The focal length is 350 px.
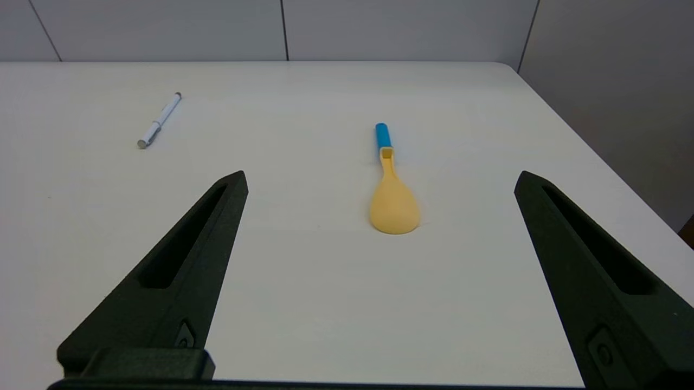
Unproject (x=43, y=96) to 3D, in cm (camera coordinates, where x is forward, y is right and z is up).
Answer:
(54.2, -47.5, 15.4)

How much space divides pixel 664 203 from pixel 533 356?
72.7 cm

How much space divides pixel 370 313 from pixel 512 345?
8.9 cm

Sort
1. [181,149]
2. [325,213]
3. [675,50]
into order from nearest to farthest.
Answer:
[325,213] → [181,149] → [675,50]

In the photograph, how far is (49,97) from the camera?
54.1cm

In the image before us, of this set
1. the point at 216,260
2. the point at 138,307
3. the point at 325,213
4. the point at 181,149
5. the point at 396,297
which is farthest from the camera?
the point at 181,149

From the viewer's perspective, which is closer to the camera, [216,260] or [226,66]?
[216,260]

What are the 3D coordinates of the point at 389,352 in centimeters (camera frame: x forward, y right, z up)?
(21.1, 2.5, -9.5)

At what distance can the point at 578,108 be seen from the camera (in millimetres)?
625

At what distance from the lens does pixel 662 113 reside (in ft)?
1.986

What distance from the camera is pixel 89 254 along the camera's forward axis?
0.281 m

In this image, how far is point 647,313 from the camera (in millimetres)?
72

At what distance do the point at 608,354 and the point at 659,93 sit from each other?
2.374ft

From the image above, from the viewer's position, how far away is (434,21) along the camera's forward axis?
0.568 metres

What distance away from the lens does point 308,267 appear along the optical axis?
0.264 metres

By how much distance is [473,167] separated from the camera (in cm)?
36.1

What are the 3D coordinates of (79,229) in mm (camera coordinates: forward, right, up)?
(303, -234, -30)

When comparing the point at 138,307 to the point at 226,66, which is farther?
the point at 226,66

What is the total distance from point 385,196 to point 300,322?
0.136 metres

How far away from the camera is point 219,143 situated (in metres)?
0.414

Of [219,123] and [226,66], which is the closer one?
[219,123]

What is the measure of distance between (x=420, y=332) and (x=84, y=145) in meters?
0.441

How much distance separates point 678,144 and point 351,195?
2.209ft
